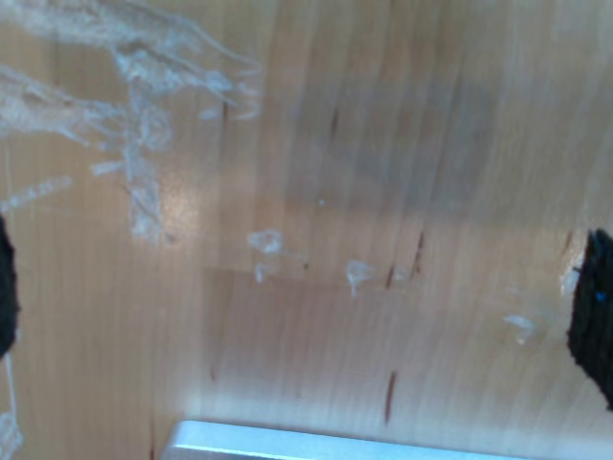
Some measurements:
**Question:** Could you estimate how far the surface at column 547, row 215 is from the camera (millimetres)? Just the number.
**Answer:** 113

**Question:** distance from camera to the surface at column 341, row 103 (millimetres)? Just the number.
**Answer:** 105

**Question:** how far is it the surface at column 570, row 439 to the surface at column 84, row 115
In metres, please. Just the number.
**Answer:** 0.129

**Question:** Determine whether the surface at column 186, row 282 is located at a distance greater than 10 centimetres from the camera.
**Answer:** yes

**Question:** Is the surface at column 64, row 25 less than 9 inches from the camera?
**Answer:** yes

